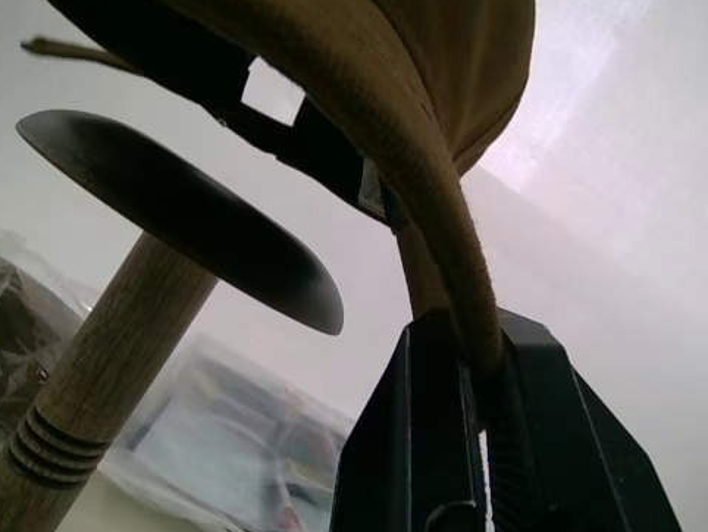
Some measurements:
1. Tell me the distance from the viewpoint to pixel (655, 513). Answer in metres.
0.059 m
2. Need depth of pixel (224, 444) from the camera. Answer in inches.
17.6 in
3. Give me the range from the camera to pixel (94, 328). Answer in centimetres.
16.9 cm
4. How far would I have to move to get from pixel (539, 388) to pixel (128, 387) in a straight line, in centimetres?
13.8 cm
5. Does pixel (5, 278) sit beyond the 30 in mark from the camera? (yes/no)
no
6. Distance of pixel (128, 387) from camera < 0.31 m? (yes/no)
yes
